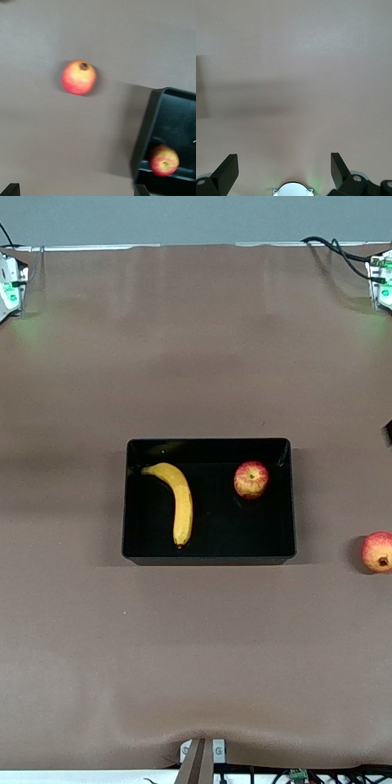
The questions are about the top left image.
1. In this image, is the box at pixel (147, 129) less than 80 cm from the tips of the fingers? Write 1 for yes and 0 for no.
1
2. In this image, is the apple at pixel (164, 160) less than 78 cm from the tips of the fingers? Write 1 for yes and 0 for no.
1
